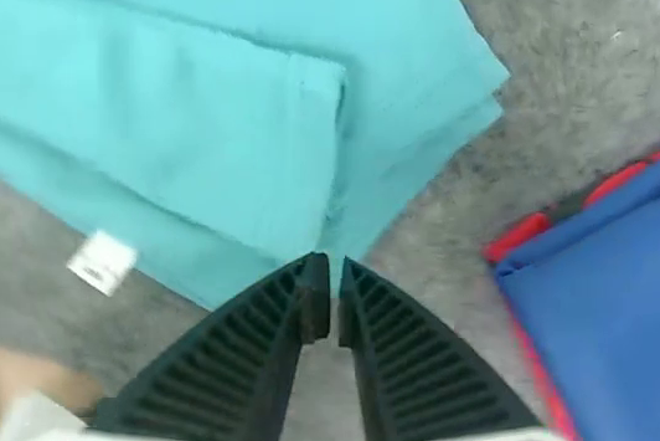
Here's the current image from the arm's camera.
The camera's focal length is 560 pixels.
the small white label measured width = 1.7 cm
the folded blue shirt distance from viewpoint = 20.5 cm
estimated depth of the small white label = 18.2 cm
